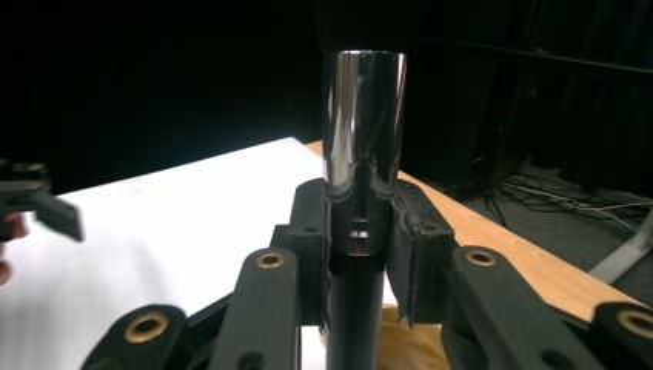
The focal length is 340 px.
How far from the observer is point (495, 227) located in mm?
423

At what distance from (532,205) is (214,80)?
1599mm

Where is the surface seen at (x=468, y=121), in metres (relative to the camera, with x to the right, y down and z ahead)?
(0.631, -0.282, 1.475)

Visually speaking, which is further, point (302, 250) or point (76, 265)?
point (76, 265)

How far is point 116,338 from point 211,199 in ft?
1.326

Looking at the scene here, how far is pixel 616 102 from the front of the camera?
1.507 metres

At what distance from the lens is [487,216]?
155.0 centimetres

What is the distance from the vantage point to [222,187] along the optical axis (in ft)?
1.529

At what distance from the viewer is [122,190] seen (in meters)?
0.457

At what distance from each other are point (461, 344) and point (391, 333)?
0.496 feet

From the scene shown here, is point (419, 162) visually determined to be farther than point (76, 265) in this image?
Yes

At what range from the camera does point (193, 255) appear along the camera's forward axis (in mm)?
349

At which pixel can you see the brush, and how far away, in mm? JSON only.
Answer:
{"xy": [362, 185], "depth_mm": 86}

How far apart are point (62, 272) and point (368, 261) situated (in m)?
0.363

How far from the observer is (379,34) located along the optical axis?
0.242ft

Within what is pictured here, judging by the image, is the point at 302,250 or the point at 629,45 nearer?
the point at 302,250

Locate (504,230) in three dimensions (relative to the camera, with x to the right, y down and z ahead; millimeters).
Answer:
(223, 57, 418)

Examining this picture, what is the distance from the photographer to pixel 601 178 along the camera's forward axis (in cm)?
165.4
